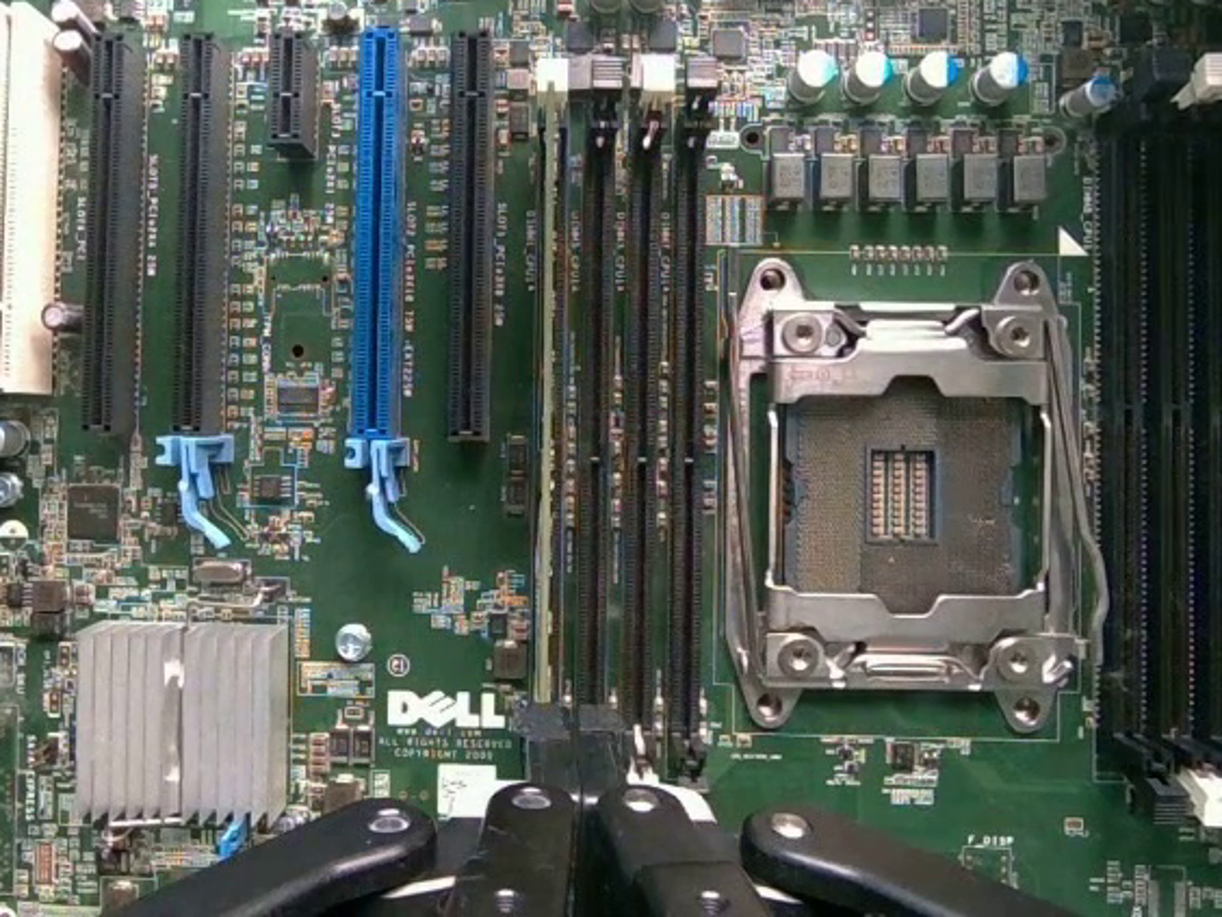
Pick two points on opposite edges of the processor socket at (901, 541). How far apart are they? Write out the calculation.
Physical span ≈ 8.4 cm
Endpoints: (900, 690), (905, 305)
Span in pixels = √((905 − 900)² + (690 − 305)²) = 385 px
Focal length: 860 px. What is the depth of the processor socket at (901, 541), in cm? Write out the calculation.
Depth = focal length × physical span ÷ span in pixels = 860 × 8.4 ÷ 385 = 18.8 cm
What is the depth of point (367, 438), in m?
0.186
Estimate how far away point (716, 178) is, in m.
0.193
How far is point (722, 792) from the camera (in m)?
0.189
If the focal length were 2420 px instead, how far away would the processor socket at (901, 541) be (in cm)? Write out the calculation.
Depth = focal length × physical span ÷ span in pixels = 2420 × 8.4 ÷ 385 = 52.8 cm
